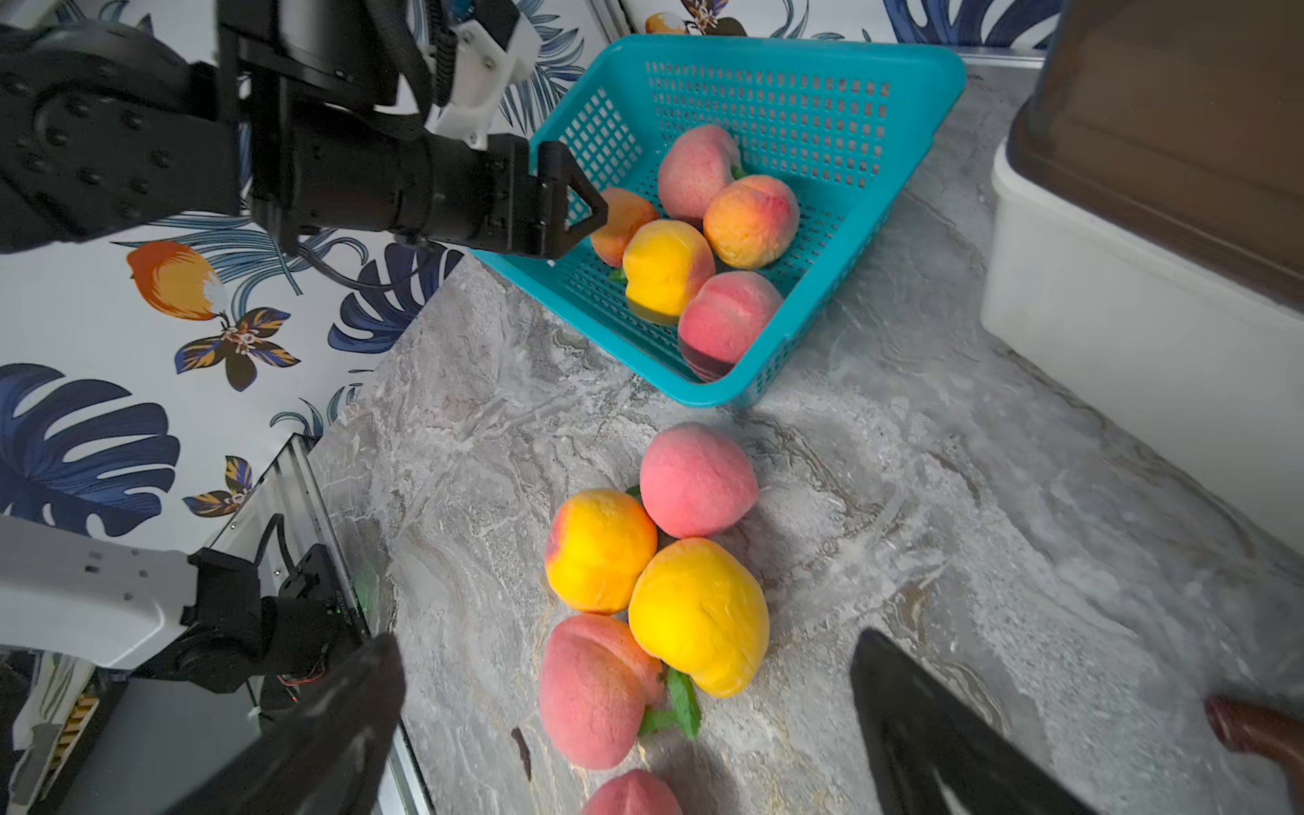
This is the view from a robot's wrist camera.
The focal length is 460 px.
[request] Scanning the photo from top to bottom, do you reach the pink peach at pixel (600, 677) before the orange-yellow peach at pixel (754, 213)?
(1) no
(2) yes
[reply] 1
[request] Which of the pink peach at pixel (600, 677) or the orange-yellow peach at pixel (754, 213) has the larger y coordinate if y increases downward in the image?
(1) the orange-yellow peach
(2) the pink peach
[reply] 2
